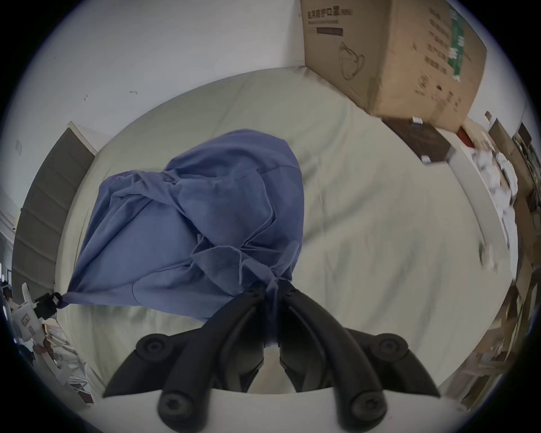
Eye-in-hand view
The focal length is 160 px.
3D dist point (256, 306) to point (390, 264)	17.6 cm
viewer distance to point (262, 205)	17.0 cm
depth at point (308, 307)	7.1 cm
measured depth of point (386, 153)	23.3 cm
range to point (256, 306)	7.5 cm
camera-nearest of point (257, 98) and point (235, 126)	point (235, 126)
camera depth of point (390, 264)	15.6 cm
